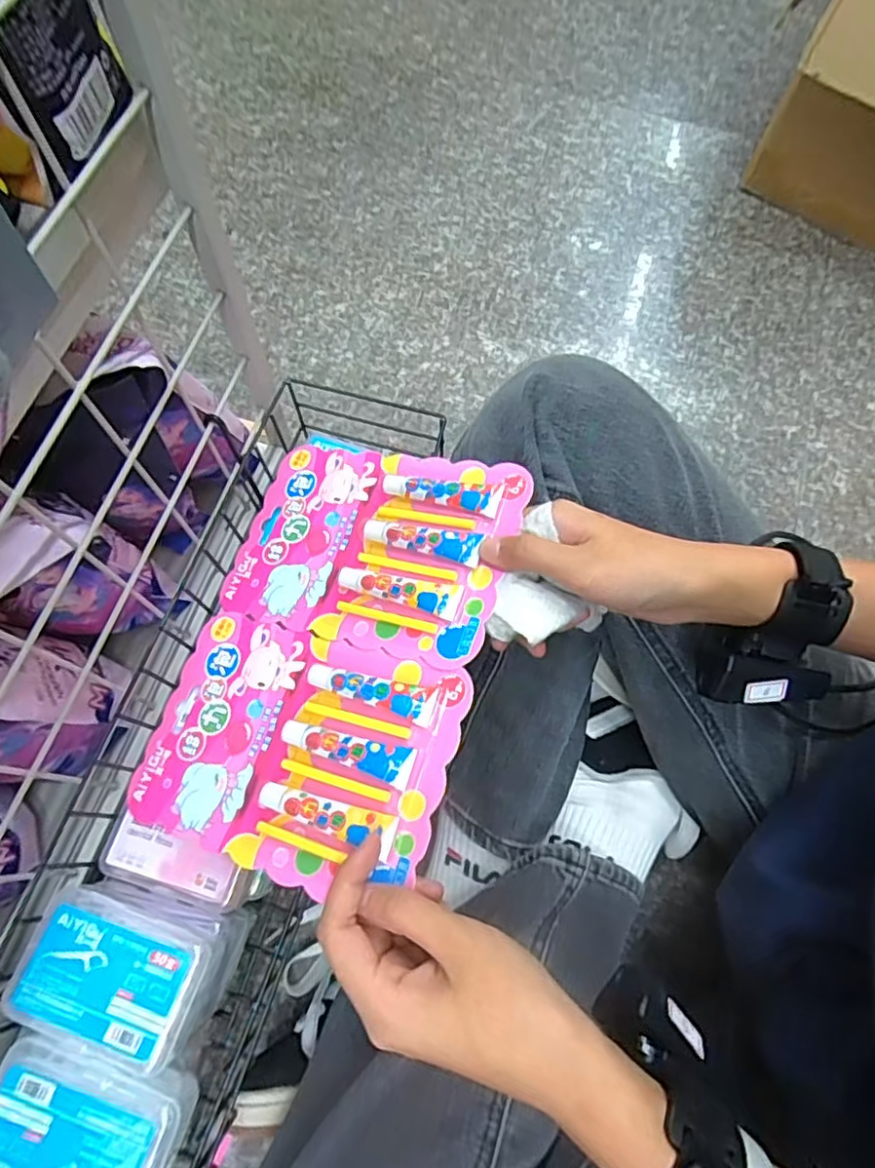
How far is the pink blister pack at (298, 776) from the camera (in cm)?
34.2
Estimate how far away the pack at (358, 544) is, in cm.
38.4
